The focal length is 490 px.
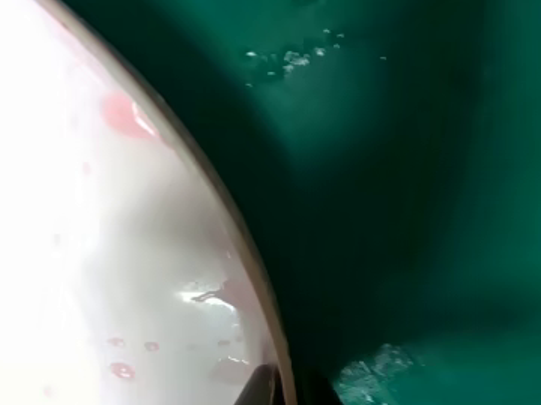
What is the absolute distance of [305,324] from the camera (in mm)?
93

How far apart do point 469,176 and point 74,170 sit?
6.8 cm

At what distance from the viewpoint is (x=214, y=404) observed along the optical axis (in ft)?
0.324

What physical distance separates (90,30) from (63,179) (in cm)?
2.6

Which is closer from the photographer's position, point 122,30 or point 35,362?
point 122,30

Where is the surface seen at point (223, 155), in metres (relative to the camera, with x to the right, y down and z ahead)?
(-0.008, -0.008, 0.084)

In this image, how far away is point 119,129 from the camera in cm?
8.4

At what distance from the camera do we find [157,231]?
89mm

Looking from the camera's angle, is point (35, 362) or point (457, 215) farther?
point (35, 362)

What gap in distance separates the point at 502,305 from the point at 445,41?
47 millimetres

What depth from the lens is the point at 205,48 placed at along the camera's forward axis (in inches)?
3.11

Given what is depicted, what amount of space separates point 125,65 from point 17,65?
0.063ft

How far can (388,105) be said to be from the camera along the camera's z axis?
77 mm

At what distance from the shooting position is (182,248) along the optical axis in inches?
3.52

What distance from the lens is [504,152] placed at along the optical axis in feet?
0.248

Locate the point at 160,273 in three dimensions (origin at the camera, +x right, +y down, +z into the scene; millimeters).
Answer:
(-21, 13, 92)

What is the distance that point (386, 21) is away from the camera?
2.84 inches

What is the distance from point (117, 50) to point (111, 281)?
0.043 m

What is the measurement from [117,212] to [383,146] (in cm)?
4.8

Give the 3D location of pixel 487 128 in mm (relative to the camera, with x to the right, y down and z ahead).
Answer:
(34, -12, 75)

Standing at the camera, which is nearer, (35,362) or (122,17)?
(122,17)
